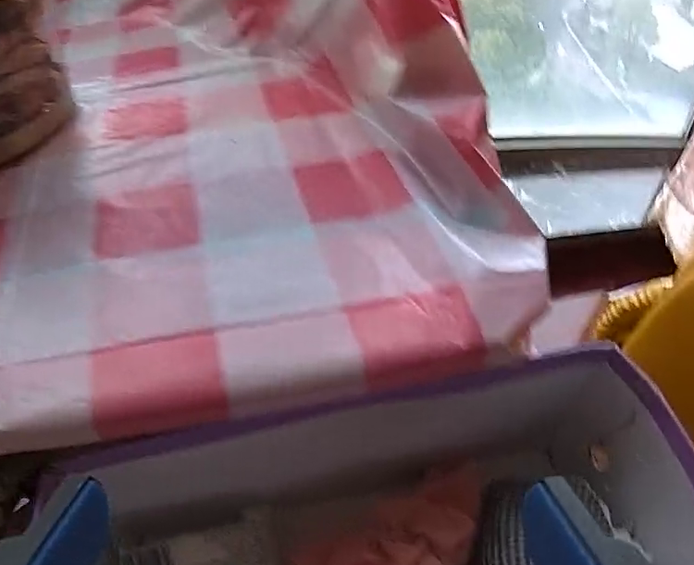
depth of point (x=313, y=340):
24.0 centimetres.
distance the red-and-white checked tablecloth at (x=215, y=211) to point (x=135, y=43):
27.5 centimetres.
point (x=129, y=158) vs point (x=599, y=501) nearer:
Point (x=599, y=501).
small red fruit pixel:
Not in view.
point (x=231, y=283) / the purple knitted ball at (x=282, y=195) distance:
Can't see any purple knitted ball.
